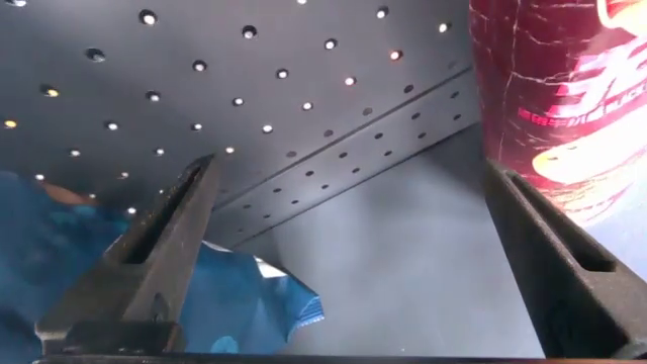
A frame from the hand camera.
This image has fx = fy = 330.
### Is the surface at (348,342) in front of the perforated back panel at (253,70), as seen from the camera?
No

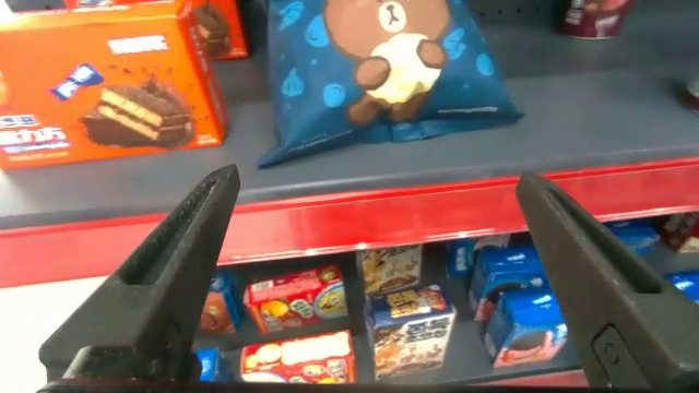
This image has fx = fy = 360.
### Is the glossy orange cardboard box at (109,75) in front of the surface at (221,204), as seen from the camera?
No

